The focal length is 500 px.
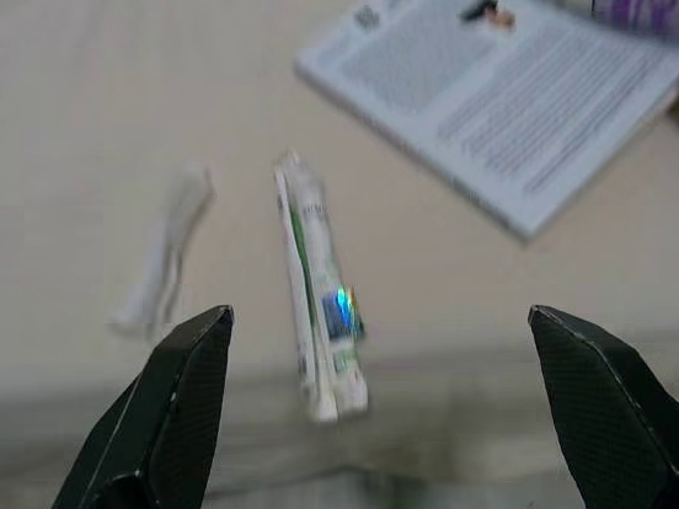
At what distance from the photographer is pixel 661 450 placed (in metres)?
0.067

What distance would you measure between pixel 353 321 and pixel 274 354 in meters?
0.047

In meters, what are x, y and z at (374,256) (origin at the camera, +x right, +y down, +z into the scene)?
(0.018, 0.001, 0.263)

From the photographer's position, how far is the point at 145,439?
0.069 metres

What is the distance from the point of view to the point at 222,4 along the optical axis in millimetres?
397

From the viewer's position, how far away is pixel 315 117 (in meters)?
0.319

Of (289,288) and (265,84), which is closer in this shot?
(289,288)

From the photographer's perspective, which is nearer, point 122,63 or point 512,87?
point 512,87

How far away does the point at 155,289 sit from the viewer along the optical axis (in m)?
0.271

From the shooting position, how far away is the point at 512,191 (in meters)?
0.263

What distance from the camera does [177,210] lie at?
29.7 cm

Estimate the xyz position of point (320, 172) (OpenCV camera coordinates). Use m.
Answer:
(-0.011, -0.048, 0.294)

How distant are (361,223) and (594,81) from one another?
15.5 centimetres

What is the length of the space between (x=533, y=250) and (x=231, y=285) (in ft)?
0.519

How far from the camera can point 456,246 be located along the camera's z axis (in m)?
0.260

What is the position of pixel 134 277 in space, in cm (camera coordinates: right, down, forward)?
(-11.5, 1.3, 27.8)

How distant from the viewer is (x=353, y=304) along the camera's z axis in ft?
0.813

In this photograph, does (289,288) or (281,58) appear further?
(281,58)

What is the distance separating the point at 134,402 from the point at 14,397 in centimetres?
26.4

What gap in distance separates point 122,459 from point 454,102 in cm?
27.9

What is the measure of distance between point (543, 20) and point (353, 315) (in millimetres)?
226
